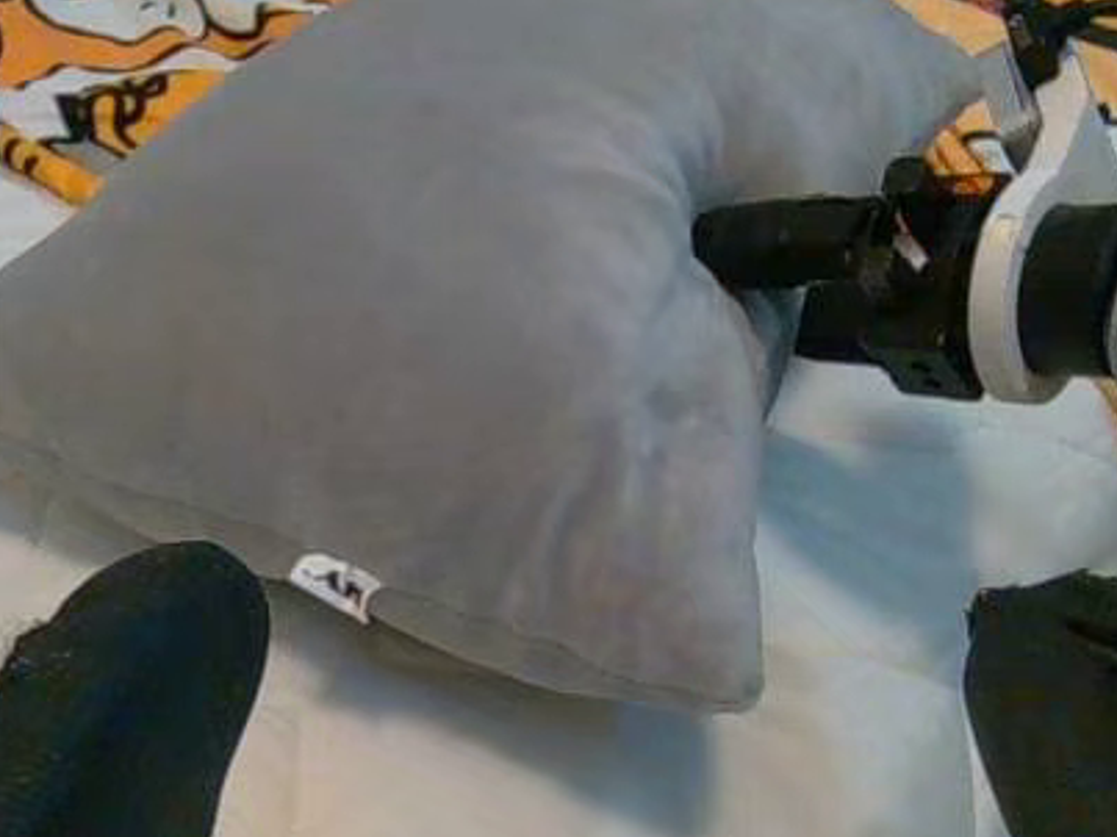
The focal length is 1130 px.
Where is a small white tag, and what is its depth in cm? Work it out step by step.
Location: (331, 580)
Opposite edges: (296, 561), (370, 600)
Size in pixels = sqrt((370 - 296)**2 + (600 - 561)**2) = 84 px
Physical size ~ 2.2 cm
Distance = focal length * physical size / size in pixels = 1130 * 2.2 / 84 = 29.6 cm
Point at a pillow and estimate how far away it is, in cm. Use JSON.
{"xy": [386, 331], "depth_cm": 28.2}
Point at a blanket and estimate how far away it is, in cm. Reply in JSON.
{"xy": [42, 9], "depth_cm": 65.7}
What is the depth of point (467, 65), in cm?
33.5
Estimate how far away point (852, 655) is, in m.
0.383
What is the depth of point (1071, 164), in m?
0.307
